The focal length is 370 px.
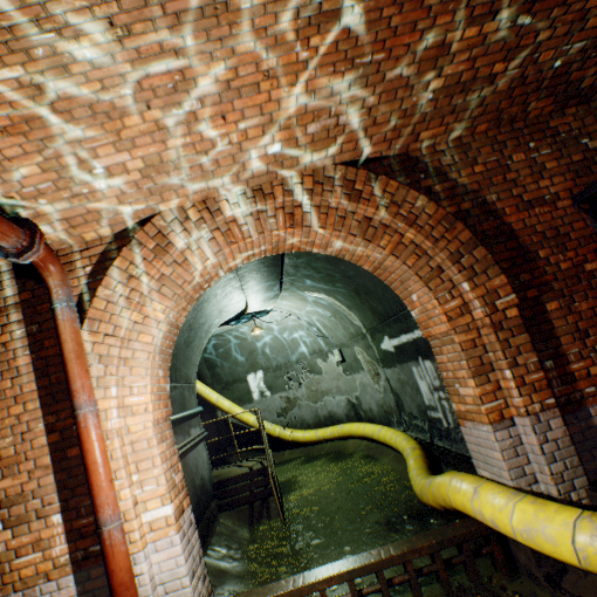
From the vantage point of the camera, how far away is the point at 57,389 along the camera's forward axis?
3.52 meters

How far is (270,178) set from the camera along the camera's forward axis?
13.0 ft

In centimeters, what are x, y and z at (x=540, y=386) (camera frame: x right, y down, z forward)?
(233, 87, 372)

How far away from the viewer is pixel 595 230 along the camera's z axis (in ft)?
13.9

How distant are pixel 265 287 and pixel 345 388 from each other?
4.96 meters

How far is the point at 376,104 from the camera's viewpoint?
360cm

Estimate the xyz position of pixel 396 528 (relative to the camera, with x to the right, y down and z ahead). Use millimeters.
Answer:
(1482, 3523, 5598)

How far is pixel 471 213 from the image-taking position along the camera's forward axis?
420cm

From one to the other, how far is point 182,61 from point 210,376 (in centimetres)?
1170

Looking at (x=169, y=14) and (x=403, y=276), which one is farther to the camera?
(x=403, y=276)

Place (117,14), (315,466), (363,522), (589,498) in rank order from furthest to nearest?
(315,466) > (363,522) > (589,498) > (117,14)

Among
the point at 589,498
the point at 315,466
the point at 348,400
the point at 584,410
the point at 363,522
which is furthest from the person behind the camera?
the point at 348,400

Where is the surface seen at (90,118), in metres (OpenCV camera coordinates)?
(-1.55, -1.33, 2.79)

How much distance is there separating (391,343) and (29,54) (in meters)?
7.05

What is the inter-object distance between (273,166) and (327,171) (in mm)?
597

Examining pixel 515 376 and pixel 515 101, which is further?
pixel 515 101

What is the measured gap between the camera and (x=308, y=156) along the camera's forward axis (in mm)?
3874

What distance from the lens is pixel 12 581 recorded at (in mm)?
3114

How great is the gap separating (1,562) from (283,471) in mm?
8867

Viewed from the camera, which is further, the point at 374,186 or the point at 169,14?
the point at 374,186

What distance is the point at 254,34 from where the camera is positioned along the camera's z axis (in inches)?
105

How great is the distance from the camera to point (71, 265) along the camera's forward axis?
3.81 meters

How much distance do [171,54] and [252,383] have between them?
38.4 feet
